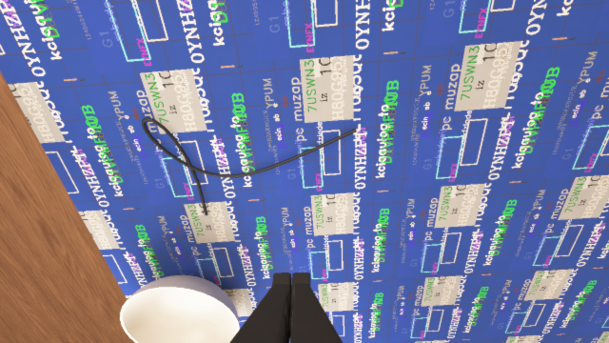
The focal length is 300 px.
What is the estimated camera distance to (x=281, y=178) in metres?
0.35

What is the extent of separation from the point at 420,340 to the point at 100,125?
0.57 meters

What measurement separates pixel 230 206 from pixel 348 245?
0.17 meters

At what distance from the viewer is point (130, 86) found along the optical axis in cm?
30.0

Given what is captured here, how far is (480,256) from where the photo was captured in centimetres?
41.8

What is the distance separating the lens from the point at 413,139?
0.33 meters

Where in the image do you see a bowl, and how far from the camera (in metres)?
(180, 312), 0.465 metres

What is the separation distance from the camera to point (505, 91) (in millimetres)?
306

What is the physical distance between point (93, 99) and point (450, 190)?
0.41 meters

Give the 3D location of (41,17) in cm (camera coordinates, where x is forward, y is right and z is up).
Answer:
(27.0, -23.8, 13.9)

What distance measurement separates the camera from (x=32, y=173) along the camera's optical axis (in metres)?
1.43

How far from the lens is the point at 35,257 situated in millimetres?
1690

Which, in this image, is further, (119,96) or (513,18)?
(119,96)

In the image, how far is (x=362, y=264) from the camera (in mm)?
424

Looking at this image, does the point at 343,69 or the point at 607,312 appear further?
the point at 607,312

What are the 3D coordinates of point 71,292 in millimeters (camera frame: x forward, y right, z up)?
(1835, -1429, -745)

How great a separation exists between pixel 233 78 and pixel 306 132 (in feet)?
0.31

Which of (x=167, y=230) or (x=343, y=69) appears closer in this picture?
(x=343, y=69)
